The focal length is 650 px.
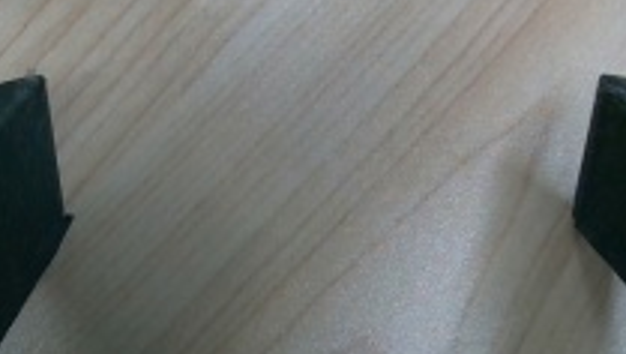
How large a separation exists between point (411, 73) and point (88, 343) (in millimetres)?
66

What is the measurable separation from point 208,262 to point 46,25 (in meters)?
0.051

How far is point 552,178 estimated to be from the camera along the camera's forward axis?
10.6cm

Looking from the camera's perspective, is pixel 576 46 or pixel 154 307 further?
pixel 576 46

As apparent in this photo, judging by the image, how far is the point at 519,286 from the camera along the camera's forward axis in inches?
3.91

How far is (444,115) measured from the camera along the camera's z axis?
0.355 feet

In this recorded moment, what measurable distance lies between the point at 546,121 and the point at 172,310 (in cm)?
6.7

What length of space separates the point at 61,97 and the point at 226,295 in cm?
4.3

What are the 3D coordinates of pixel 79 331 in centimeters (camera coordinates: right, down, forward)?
(-3.3, 2.2, 9.2)

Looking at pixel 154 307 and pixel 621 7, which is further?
pixel 621 7

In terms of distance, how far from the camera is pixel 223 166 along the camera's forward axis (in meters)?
0.102

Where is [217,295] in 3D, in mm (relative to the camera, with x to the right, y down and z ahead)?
(-14, 17, 95)

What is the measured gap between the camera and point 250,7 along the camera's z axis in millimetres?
113

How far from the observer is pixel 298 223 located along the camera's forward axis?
0.328 ft

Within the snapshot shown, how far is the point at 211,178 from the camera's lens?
0.333 feet

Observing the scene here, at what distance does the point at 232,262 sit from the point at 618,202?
5.3 cm

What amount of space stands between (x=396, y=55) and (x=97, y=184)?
54 millimetres

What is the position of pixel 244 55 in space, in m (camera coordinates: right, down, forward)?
(-0.012, -0.021, 0.109)

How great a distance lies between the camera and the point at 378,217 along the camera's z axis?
3.99 inches

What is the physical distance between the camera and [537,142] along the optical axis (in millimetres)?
108
